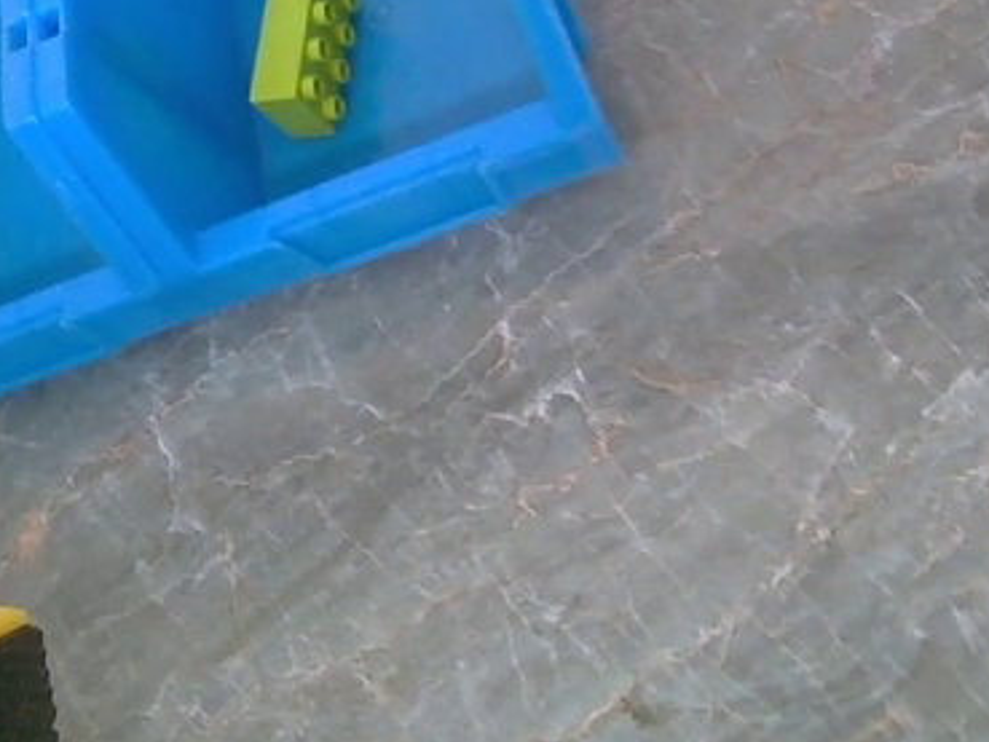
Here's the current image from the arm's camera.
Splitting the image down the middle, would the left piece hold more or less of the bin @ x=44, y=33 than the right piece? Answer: more
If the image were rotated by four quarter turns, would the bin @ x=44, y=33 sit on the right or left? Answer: left
